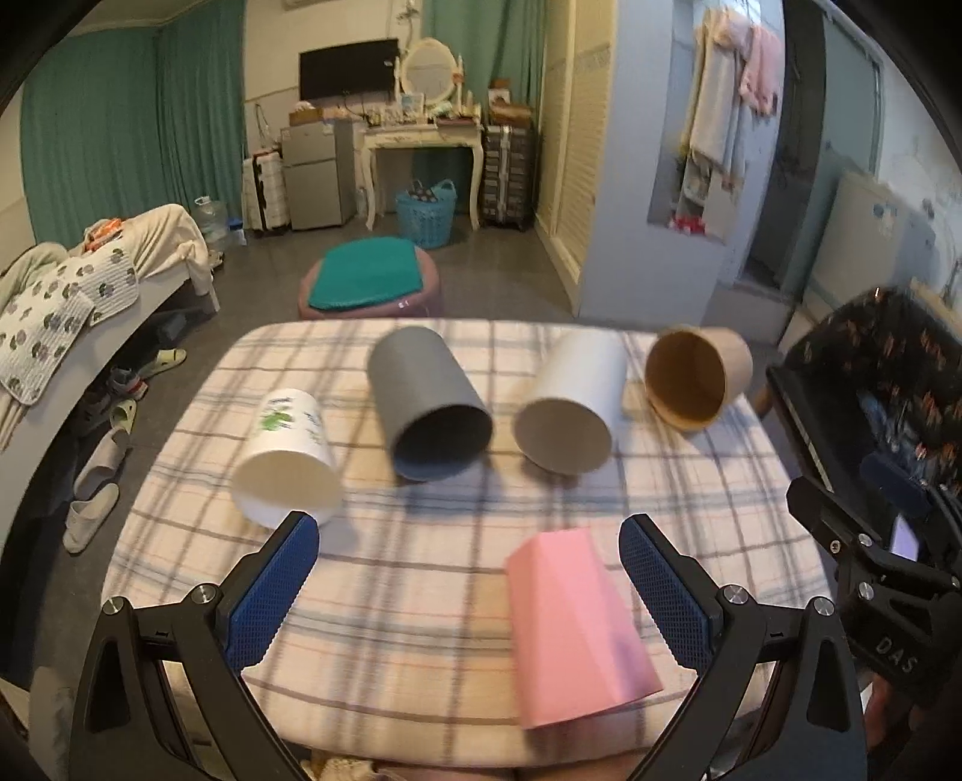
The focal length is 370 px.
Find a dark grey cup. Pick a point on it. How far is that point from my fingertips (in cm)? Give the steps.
Where the fingertips would meet: pixel (466, 508), depth: about 13.1 cm
Dark grey cup: pixel (436, 424), depth: about 27.5 cm
Ahead = object depth - fingertip depth = 27.5 - 13.1 = 14.4 cm
Right of the fingertips: about -2.3 cm
Down from the fingertips: about -2.5 cm
Distance = sqrt(ahead^2 + right^2 + down^2) = sqrt(14.4^2 + (-2.3)^2 + (-2.5)^2) = 14.8 cm
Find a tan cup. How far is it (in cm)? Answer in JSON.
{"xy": [696, 370], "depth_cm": 33.1}
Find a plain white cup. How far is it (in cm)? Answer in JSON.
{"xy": [566, 424], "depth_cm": 23.0}
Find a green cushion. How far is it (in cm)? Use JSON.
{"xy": [365, 272], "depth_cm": 60.2}
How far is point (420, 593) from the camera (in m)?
0.198
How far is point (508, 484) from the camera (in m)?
0.256
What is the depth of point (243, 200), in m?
2.120
